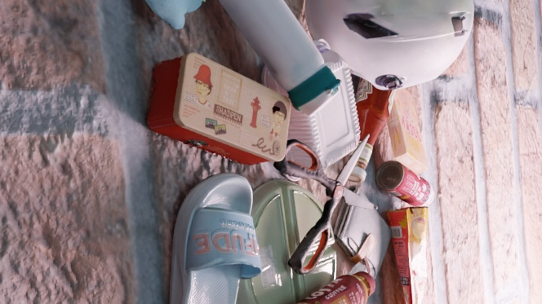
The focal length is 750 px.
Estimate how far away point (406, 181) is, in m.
1.28
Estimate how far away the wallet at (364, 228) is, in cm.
119.8
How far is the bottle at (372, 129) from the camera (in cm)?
119.5
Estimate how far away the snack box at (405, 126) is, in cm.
127.9
